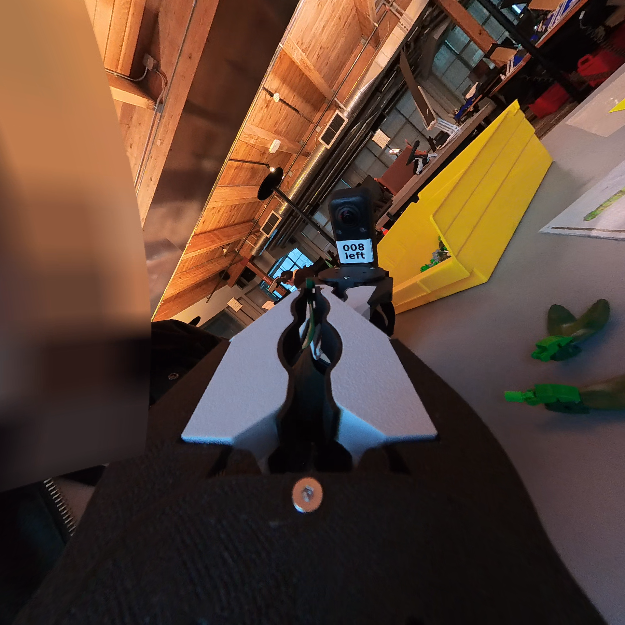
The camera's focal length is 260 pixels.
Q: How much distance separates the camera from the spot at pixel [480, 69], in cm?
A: 491.8
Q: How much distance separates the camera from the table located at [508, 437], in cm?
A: 15.8
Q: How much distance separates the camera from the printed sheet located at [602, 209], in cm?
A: 23.0
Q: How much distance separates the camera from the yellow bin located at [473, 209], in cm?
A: 30.3
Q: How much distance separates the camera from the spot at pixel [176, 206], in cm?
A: 360.8
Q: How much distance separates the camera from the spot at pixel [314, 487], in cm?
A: 5.2
